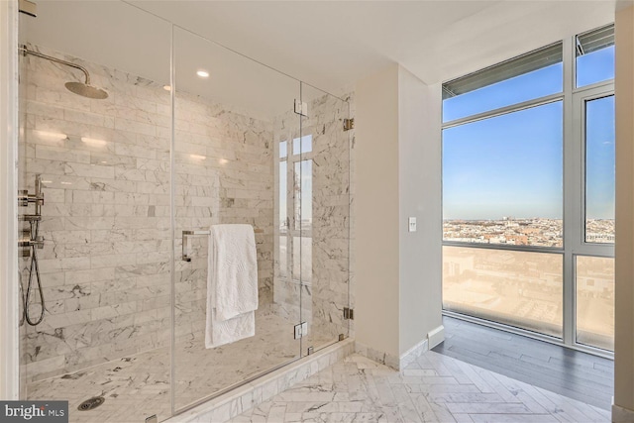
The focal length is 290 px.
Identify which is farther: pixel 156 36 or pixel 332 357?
pixel 332 357

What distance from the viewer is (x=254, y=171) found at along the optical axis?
86.1 inches

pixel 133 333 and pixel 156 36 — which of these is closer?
pixel 156 36

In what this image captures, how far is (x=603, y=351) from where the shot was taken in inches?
100

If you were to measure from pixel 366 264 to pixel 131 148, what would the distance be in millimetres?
2275

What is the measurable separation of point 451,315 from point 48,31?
459 cm

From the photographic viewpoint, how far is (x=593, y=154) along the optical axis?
8.64 feet

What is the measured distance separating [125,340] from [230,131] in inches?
77.8

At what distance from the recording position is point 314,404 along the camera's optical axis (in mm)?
1897

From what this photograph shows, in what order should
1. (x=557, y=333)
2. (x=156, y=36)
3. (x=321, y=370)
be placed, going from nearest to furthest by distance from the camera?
(x=156, y=36)
(x=321, y=370)
(x=557, y=333)

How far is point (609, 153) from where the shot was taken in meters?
2.56

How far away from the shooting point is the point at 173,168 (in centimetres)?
206

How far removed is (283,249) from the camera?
237 cm

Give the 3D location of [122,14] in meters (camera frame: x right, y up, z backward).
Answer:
(-1.21, 1.23, -1.81)

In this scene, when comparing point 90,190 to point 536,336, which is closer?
point 90,190

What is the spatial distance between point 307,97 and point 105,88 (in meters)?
1.63

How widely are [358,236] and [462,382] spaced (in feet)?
4.44

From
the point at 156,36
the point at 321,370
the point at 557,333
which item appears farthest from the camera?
the point at 557,333

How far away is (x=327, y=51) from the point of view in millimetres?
2201

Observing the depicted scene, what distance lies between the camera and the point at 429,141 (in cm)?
275

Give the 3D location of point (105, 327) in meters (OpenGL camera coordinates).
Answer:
(-1.77, -0.97, -2.43)

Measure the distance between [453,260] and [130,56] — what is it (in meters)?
3.91

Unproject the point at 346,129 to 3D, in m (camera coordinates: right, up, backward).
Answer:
(0.27, 0.77, -2.74)
